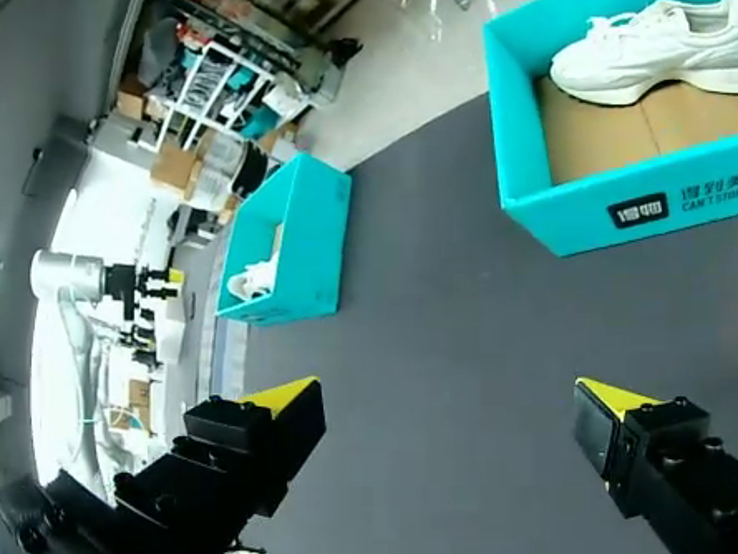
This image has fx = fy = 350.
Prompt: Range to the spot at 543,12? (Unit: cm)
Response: 30.9 centimeters.

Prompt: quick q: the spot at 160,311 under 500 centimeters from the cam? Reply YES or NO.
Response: YES.

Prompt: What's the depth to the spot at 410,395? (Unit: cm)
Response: 47.9 centimeters.

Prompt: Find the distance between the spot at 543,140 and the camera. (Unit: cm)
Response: 39.0 centimeters.

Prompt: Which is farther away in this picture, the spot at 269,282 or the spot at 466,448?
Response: The spot at 269,282.

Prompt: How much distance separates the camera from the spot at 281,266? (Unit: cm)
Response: 59.3 centimeters.

